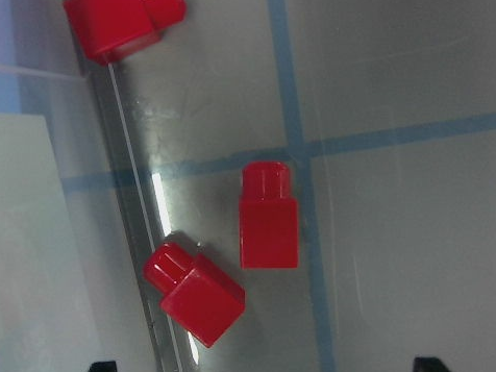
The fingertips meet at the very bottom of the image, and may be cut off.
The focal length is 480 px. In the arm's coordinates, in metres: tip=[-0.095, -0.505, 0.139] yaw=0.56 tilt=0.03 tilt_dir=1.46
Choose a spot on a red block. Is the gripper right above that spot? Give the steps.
Red block: pixel (202, 298)
Spot straight below the gripper: (242, 271)
Error right in the picture: about -0.023 m
Error up in the picture: about -0.005 m
Picture right, in the arm's axes = (cos(yaw), sin(yaw)) = (cos(0.56), sin(0.56)) = (0.847, 0.531)
Picture up, in the arm's axes = (-sin(yaw), cos(yaw)) = (-0.531, 0.847)
Move = error right * picture right + error up * picture up = -0.023 * (0.847, 0.531) + (-0.005) * (-0.531, 0.847) = (-0.017, -0.016) m
Target = tip + move = (-0.095, -0.505) + (-0.017, -0.016) = (-0.112, -0.521) m
Distance to move = sqrt((-0.017)^2 + (-0.016)^2) = 0.023 m
Lined up (within 0.02 m)? 0.023 >= 0.02, so no
